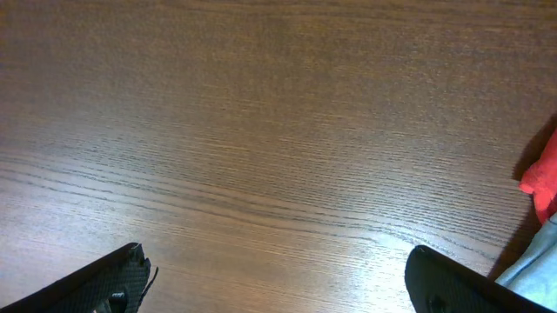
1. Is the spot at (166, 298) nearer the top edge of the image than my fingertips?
no
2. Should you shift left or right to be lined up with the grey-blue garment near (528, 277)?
right
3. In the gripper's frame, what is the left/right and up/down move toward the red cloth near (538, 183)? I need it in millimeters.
right: 180 mm; down: 26 mm
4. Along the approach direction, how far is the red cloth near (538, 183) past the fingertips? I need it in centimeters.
9.7 cm
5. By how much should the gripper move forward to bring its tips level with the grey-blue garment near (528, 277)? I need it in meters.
0.084 m
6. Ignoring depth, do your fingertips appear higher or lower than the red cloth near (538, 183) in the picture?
lower
